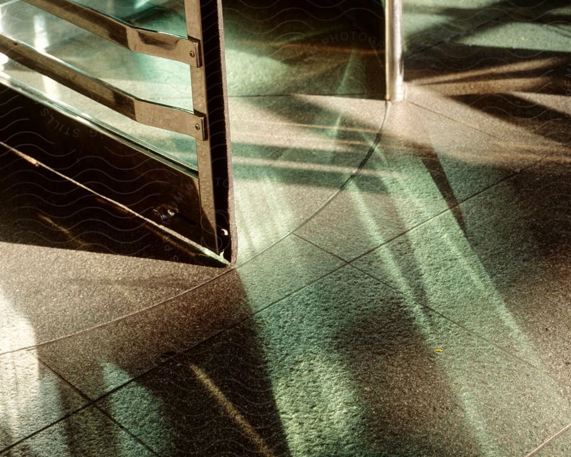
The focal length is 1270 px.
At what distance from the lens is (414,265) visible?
3071 millimetres

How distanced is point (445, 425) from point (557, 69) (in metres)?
1.75

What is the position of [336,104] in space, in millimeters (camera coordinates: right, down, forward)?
(155, -379, 3844)

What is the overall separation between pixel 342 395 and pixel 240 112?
1.37 metres

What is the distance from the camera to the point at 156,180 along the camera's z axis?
3216 millimetres

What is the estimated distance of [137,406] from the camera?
2657mm

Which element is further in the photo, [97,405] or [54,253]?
[54,253]

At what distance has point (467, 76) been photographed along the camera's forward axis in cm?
396

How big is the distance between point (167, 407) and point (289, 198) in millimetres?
894

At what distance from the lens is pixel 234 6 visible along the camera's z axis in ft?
14.5

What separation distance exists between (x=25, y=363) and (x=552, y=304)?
3.90 feet

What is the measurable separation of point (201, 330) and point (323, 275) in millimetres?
350

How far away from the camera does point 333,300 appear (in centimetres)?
297

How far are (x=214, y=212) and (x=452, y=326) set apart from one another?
0.65m

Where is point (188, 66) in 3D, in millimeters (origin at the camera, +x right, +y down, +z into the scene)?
(-244, -406, 3157)

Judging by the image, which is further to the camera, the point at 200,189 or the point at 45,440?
the point at 200,189

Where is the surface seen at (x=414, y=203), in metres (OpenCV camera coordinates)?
(0.34, -0.07, 3.32)

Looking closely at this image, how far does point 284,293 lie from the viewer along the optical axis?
3000 millimetres

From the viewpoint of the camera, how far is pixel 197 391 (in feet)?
8.82

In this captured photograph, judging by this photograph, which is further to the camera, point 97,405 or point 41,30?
point 41,30

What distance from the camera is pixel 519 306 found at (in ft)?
9.51
